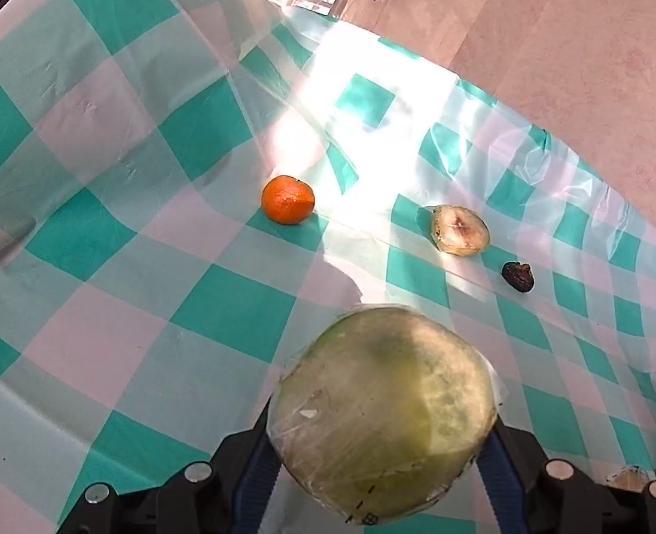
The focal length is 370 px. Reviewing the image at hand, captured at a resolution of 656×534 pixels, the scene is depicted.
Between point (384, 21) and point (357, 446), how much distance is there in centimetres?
119.2

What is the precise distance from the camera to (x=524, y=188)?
428mm

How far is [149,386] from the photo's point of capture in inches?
5.53

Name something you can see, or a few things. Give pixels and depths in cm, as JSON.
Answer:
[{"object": "mandarin", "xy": [289, 200], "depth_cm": 27.2}, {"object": "small dark shrivelled fruit", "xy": [517, 277], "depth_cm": 35.3}, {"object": "bench", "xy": [82, 250], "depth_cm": 18.6}]

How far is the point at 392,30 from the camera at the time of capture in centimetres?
92.6

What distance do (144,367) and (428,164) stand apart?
1.226ft

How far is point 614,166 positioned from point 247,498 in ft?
3.26

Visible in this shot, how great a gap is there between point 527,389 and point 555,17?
1.10 m

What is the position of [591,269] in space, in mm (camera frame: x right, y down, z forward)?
(366, -6, 421)

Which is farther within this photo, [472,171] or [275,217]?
[472,171]

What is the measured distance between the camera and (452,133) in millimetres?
415

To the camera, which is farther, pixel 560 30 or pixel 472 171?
pixel 560 30

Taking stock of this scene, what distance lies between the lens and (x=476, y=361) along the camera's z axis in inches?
3.79

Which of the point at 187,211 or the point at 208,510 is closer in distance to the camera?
the point at 208,510

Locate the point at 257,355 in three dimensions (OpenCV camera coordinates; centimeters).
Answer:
(-3.6, 4.3, 17.7)

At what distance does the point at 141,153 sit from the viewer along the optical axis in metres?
0.20

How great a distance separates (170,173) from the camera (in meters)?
0.23

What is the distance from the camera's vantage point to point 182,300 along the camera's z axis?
18.8 cm
